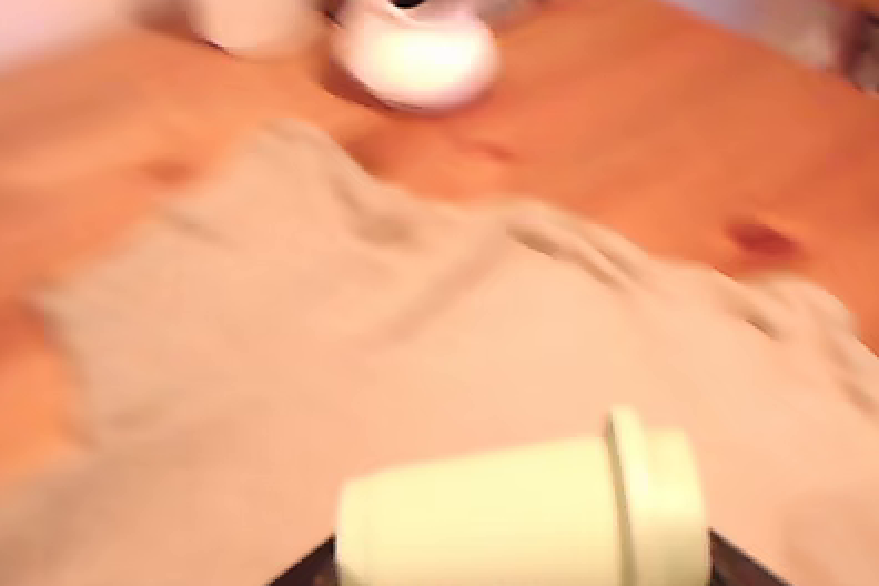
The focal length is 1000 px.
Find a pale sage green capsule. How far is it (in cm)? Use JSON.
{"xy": [527, 553], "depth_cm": 11.1}
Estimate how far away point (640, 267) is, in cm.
43.9
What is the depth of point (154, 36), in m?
0.609
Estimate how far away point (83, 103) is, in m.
0.558
